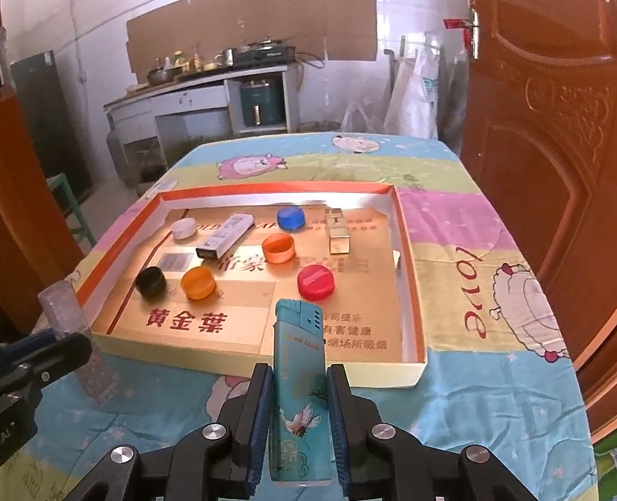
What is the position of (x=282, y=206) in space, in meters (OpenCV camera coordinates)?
(-0.031, -0.053, 0.363)

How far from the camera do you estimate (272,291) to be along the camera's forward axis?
0.826ft

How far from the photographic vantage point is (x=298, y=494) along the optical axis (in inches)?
5.12

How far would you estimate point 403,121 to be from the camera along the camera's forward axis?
1310 mm

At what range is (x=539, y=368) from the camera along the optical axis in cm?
17.7

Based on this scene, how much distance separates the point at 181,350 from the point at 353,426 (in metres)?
0.145

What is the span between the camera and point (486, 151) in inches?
30.90

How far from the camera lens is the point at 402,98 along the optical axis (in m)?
1.264

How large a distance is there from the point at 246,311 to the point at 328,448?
6.02 inches

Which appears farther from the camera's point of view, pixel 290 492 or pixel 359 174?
pixel 359 174

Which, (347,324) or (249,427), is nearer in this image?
(249,427)

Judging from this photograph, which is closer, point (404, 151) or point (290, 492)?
point (290, 492)

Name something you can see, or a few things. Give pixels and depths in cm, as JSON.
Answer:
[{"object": "tray", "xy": [410, 301], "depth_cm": 21.7}, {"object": "teal lighter", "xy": [299, 390], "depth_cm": 11.0}]

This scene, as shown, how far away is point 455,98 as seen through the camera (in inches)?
52.68

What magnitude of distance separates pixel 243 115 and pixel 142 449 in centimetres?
180.8

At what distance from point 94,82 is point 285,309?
2.897 metres

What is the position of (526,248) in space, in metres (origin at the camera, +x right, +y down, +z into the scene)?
(0.523, -0.023, 0.605)

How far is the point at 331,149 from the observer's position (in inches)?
20.70
